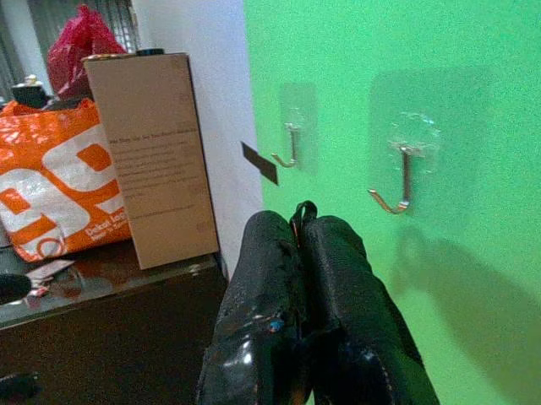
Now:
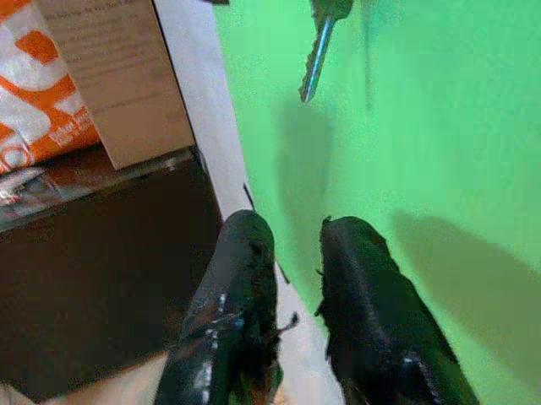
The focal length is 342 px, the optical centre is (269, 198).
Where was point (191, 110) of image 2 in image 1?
[220, 223]
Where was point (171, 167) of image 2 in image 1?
[194, 272]
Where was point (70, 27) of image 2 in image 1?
[128, 149]
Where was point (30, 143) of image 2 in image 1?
[66, 235]
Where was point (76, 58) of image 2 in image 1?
[127, 173]
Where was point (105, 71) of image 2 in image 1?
[149, 184]
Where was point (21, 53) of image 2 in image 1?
[79, 161]
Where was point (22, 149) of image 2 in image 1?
[58, 241]
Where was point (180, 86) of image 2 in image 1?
[212, 200]
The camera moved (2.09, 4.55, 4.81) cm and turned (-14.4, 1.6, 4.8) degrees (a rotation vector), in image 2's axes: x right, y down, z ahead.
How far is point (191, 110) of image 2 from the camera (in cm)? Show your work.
Match in image 1: (220, 223)
Lens distortion: small
Corrected for the turn = (220, 223) rotated by (14.4, -1.6, -4.8) degrees = (208, 141)
Shift in y = 141 - 110 = 31 px
Pixels from centre = 141 - 198 = -57 px
Depth = (focal length × move down - pixels from centre × move ahead) / shift = (342 × 4.55 - (-57) × 4.81) / 31 = (1556.1 - (-274.17)) / 31 = 1830.27 / 31 = 59.0 cm
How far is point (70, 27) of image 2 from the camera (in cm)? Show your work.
Match in image 1: (128, 149)
Lens distortion: small
Corrected for the turn = (128, 149) rotated by (14.4, -1.6, -4.8) degrees = (99, 69)
Shift in y = 69 - 27 = 42 px
Pixels from centre = 69 - 198 = -129 px
Depth = (focal length × move down - pixels from centre × move ahead) / shift = (342 × 4.55 - (-129) × 4.81) / 42 = (1556.1 - (-620.49)) / 42 = 2176.59 / 42 = 51.8 cm
